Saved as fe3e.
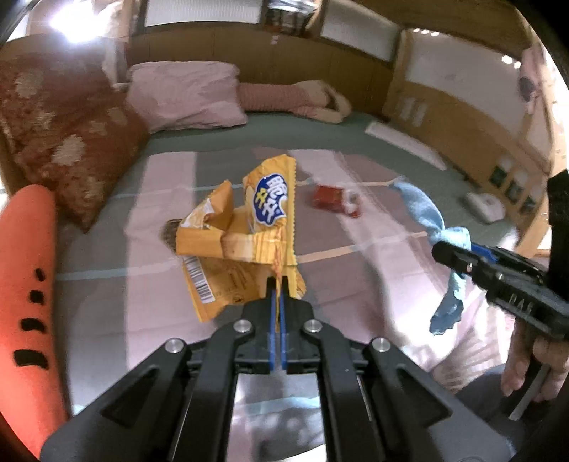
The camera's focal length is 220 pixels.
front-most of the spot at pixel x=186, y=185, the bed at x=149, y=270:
the bed at x=149, y=270
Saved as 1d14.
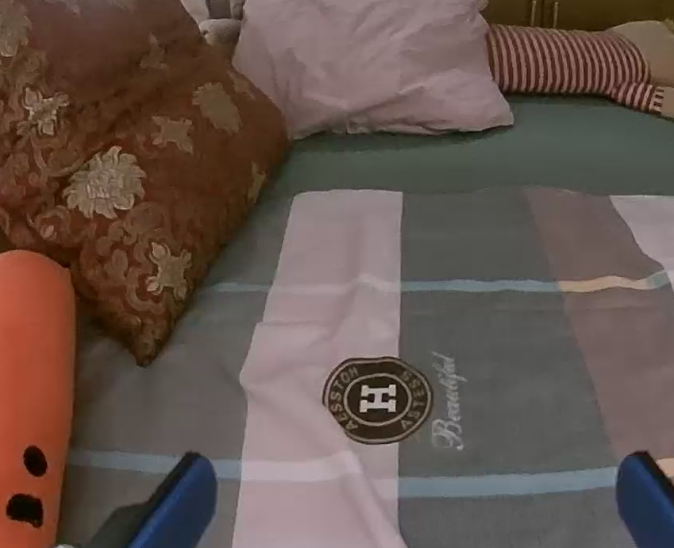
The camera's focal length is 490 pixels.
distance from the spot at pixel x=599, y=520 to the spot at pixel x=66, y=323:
43 centimeters
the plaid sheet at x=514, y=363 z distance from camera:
36 centimeters
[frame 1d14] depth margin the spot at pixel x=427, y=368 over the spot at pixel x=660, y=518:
30 centimeters
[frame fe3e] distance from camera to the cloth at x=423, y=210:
16 centimeters
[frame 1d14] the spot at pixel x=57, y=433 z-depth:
29 centimeters
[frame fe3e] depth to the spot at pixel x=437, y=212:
15 centimeters
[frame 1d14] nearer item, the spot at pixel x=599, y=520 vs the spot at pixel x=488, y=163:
the spot at pixel x=599, y=520
